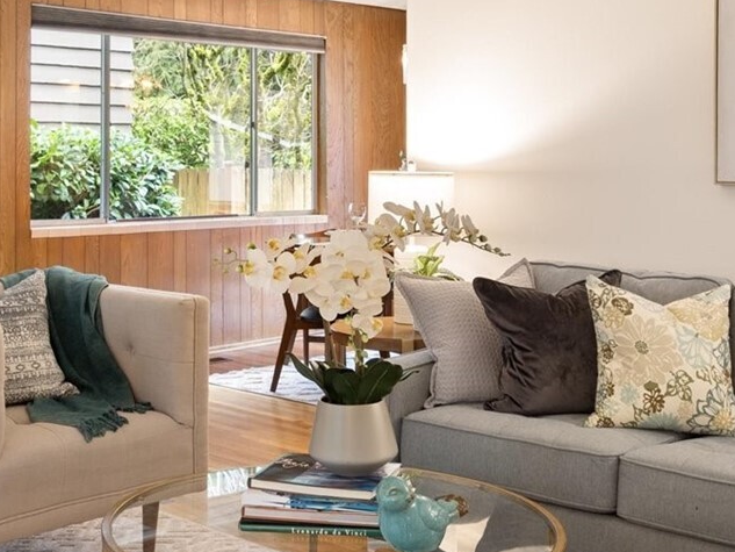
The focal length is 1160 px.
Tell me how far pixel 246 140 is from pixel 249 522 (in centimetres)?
580

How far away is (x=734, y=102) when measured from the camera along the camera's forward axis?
4.05 meters

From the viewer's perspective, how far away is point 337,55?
8442 mm

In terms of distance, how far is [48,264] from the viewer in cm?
670

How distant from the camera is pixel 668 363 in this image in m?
3.34

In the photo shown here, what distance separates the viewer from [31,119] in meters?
6.65

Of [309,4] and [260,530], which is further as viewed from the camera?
[309,4]

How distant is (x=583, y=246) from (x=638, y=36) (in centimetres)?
79

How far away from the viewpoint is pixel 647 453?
3073 mm

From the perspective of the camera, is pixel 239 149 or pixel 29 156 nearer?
pixel 29 156

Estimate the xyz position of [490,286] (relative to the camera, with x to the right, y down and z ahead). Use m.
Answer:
(0.37, 0.03, 3.61)

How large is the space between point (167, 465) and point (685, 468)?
1.50 m

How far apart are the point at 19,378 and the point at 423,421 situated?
4.11 feet

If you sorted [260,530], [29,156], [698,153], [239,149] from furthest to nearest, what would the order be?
[239,149] → [29,156] → [698,153] → [260,530]

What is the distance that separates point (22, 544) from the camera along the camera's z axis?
3.68 meters

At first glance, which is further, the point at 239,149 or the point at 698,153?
the point at 239,149

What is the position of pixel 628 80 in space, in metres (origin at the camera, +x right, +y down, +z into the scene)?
(0.94, -0.71, 4.35)

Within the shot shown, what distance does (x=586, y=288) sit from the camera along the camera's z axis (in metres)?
3.58

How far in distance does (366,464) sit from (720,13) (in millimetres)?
2300

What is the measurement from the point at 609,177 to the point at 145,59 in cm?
384

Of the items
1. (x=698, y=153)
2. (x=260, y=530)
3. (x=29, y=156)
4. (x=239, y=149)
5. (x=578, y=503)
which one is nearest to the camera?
(x=260, y=530)

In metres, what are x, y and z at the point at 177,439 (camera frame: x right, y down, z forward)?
(-0.59, 0.51, 3.52)

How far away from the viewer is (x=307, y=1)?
8179 mm
